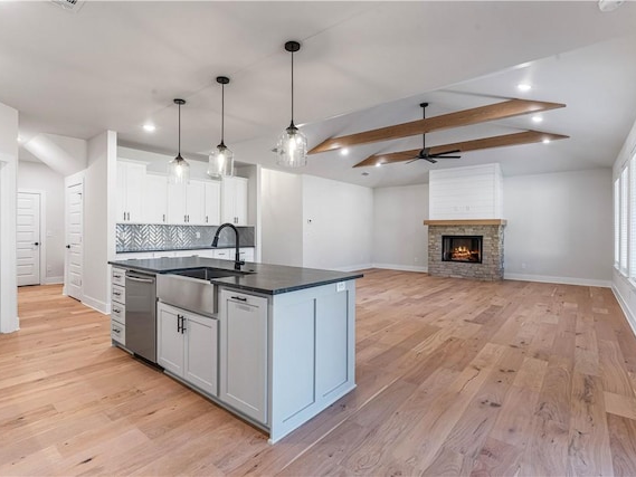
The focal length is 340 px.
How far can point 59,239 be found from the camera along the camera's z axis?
767 centimetres

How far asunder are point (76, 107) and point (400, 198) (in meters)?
8.65

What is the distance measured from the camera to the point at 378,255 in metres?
11.1

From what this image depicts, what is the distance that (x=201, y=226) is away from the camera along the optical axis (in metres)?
6.78

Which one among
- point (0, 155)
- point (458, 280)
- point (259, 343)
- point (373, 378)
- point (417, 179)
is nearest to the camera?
point (259, 343)

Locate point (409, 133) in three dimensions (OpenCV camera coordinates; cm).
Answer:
(171, -196, 638)

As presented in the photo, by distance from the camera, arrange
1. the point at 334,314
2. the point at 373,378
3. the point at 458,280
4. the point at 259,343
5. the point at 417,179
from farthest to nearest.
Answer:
the point at 417,179
the point at 458,280
the point at 373,378
the point at 334,314
the point at 259,343

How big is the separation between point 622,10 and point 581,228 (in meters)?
7.03

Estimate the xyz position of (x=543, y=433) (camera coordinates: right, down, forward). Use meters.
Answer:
(1.39, 1.21, 2.14)

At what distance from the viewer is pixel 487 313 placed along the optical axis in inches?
204

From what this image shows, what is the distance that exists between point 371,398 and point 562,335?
298 cm

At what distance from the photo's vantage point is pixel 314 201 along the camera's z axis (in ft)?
29.6

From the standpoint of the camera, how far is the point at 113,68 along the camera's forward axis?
118 inches

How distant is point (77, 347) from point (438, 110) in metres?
6.36

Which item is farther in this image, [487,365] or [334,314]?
[487,365]

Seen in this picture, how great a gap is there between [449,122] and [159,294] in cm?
534

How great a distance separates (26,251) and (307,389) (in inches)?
320

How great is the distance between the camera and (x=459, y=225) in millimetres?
8707

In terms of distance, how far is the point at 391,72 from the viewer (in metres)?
3.15

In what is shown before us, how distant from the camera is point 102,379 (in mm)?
2776

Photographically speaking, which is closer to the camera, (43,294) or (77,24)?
(77,24)

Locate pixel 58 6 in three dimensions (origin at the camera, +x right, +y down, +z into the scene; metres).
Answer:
(-1.69, -1.51, 2.15)

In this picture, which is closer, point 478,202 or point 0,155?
point 0,155
